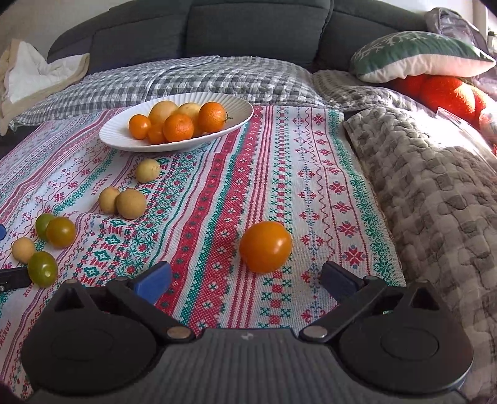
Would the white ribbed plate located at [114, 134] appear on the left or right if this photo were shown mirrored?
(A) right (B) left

A

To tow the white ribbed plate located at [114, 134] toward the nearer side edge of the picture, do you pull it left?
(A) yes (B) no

A

